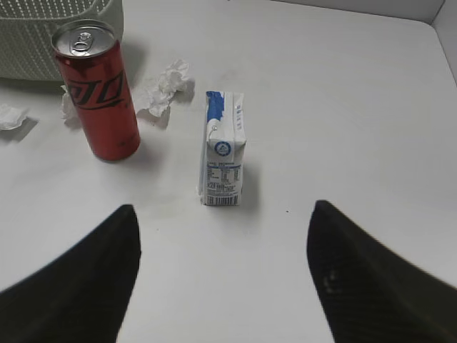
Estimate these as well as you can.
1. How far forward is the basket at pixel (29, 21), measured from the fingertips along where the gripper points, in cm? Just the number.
29.1
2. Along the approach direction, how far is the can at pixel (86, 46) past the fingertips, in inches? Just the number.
8.0
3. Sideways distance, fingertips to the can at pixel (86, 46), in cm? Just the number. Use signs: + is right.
-11.0
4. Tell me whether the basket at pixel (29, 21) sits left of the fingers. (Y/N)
Y
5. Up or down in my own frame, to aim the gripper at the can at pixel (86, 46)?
up
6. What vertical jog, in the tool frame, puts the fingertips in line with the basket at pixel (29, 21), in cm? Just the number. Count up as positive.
5.1
